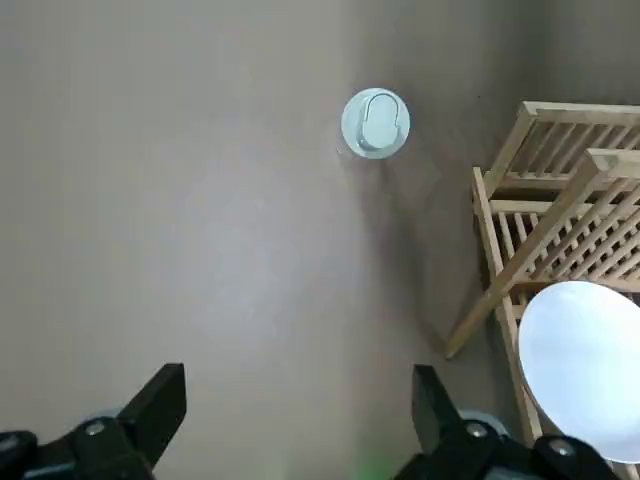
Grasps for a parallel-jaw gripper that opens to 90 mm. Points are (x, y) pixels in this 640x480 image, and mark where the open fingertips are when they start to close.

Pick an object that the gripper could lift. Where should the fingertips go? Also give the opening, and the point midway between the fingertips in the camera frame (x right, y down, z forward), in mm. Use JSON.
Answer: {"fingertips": [[349, 85], [395, 165]], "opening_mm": 82, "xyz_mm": [46, -107, 347]}

